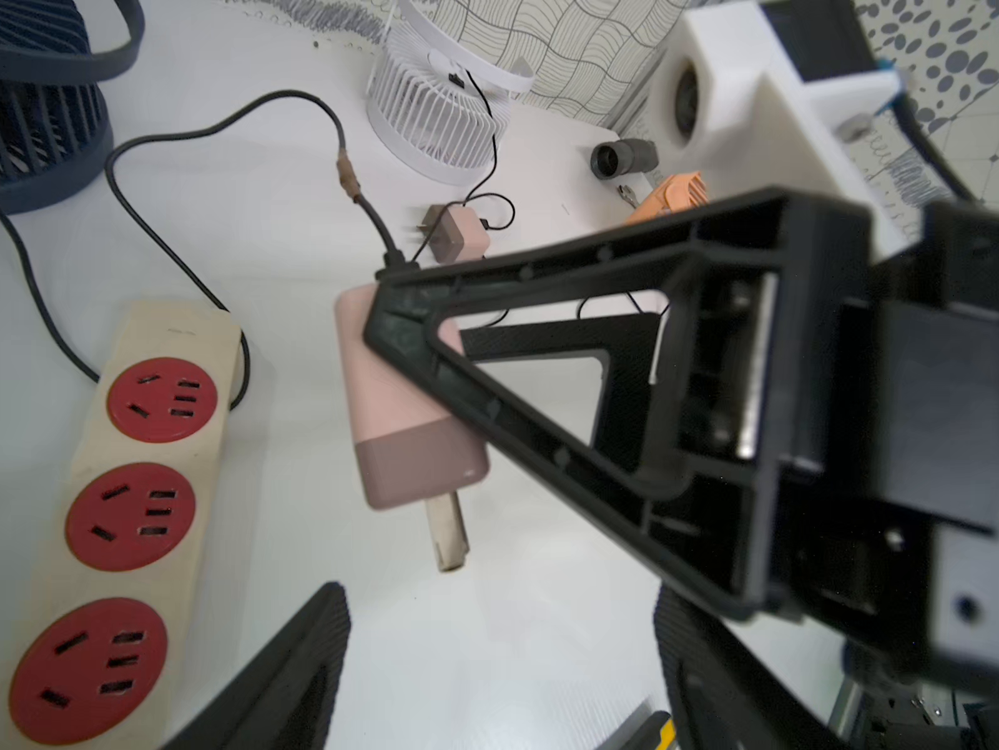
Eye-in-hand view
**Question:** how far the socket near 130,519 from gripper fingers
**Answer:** 14.7 cm

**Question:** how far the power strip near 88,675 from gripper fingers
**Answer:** 14.0 cm

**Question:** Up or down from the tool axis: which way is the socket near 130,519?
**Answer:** down

